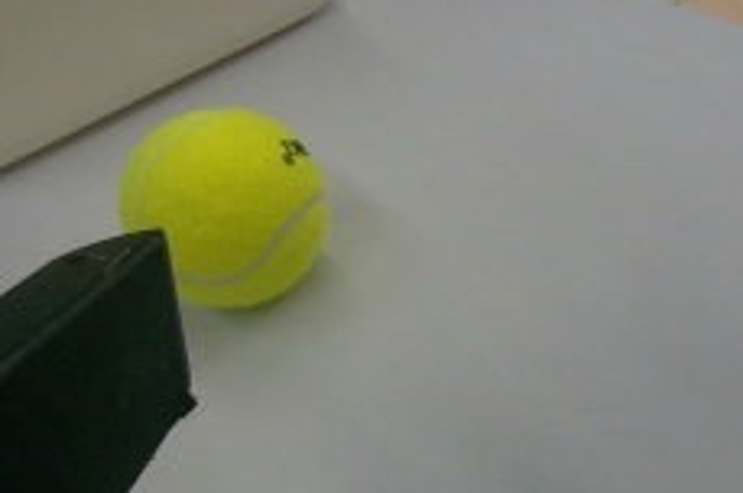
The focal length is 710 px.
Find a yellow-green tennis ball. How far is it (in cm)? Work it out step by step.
Pixel: (225, 176)
Opposite edges: (163, 127), (293, 280)
Span in pixels = √((293 - 163)² + (280 - 127)²) = 201 px
True span ≈ 6.2 cm
Distance from the camera = focal length · true span / span in pixels = 710 · 6.2 / 201 = 21.9 cm
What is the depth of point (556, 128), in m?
0.32
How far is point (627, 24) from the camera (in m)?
0.39
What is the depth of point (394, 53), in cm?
37.2
